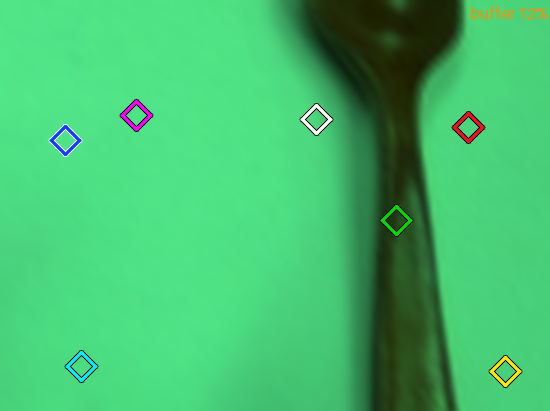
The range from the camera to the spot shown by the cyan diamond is 16 cm.
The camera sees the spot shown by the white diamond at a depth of 22 cm.
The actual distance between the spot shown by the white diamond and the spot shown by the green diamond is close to 4 cm.
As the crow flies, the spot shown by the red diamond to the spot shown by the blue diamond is 10 cm.
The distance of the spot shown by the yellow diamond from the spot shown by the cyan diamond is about 8 cm.
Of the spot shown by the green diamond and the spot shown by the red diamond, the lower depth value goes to the spot shown by the green diamond.
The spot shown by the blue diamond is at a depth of 19 cm.
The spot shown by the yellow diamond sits 19 cm from the camera.
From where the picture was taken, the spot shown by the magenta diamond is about 20 cm away.
